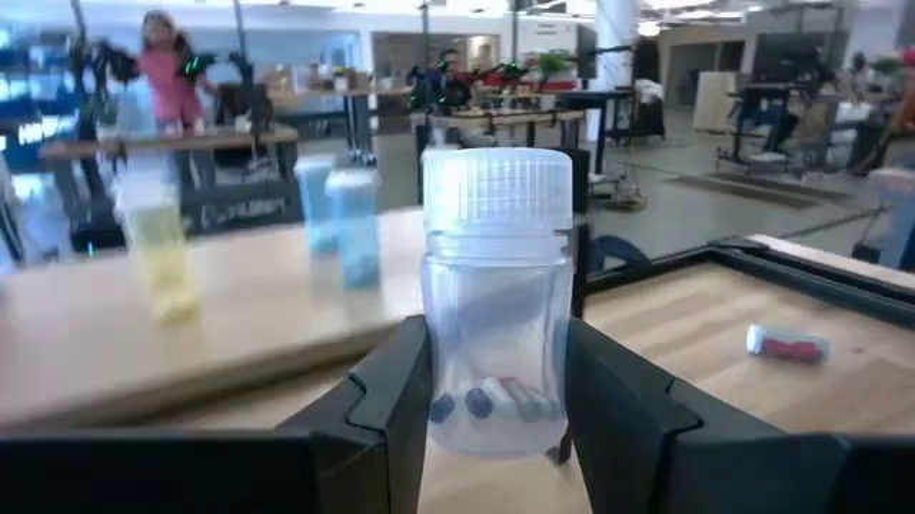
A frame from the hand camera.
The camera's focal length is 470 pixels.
### What's the actual width across the white cap at pixel (496, 190) in centimeters?
About 1.6 cm.

### How long is the white cap at pixel (496, 190) in actual size in centimeters?
My estimate is 3.1 cm.

### distance from camera to the white cap at pixel (496, 190) in centimeters?
It's roughly 9.1 cm from the lens.

